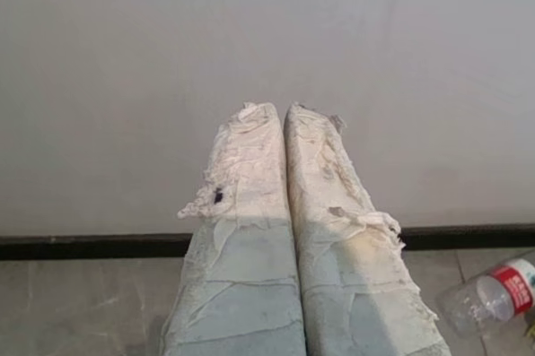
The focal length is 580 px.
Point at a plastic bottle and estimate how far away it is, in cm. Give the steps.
Pixel: (497, 296)
Endpoints: (501, 263), (526, 310)
Apparent size = √((526 − 501)² + (310 − 263)²) = 53 px
True size ≈ 6.4 cm
Distance = focal length × true size / apparent size = 580 × 6.4 / 53 = 70.0 cm
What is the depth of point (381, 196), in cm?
77.5
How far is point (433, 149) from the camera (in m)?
0.711
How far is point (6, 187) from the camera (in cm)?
75.4
